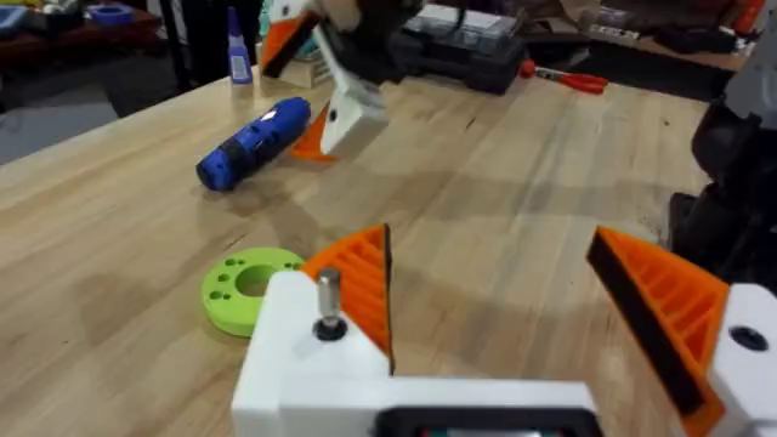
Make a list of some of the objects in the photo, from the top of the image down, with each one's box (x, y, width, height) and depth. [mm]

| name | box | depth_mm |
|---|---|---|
| blue glue bottle | [227, 6, 26, 78] | 732 |
| red pliers | [520, 59, 88, 36] | 834 |
| green plastic ring | [202, 248, 102, 89] | 348 |

